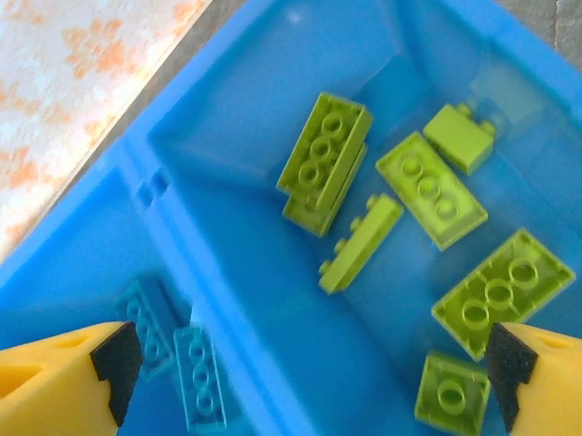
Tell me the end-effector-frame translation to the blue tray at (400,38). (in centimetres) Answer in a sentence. Move the gripper 5 cm to the right, 6 cm up and 18 cm forward.
